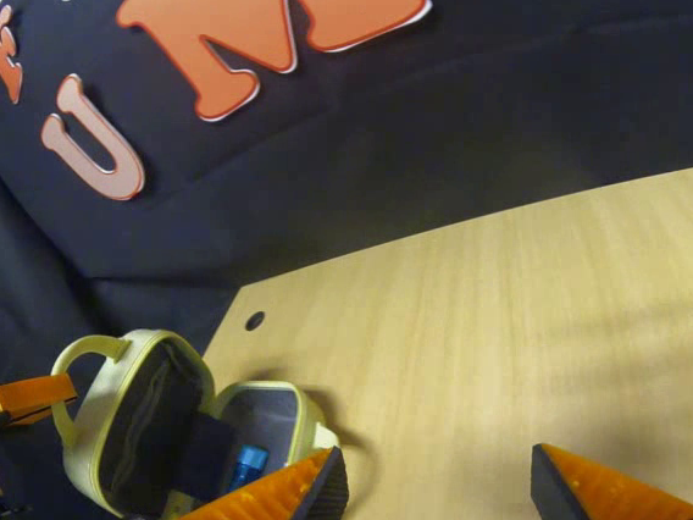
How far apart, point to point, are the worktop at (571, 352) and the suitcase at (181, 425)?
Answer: 53.3 centimetres
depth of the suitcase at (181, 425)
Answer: 48.1 centimetres
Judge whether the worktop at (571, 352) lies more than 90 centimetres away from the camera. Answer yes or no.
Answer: no
